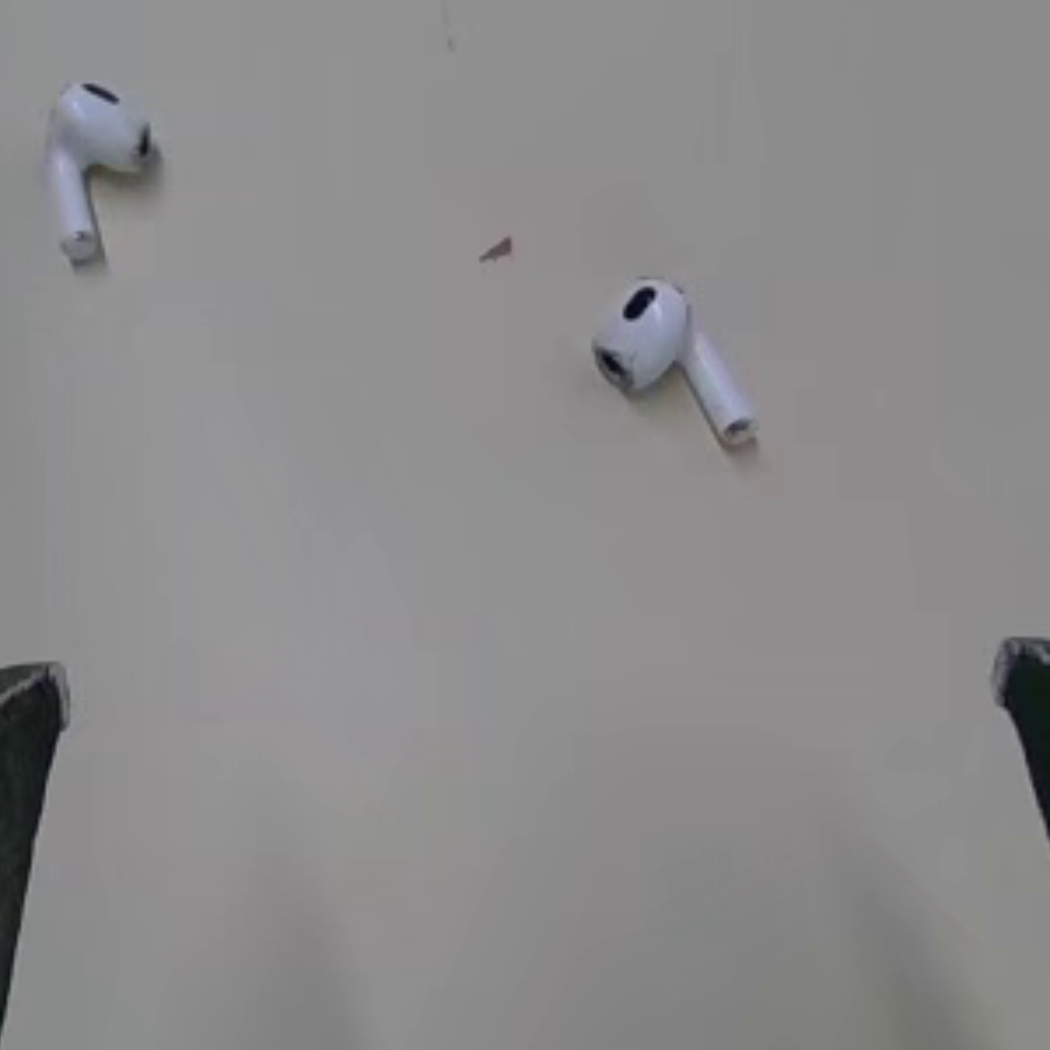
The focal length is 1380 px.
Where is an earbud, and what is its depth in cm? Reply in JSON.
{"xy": [92, 127], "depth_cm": 23.1}
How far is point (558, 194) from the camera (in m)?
0.239
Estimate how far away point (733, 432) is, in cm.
21.9
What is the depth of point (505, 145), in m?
0.243
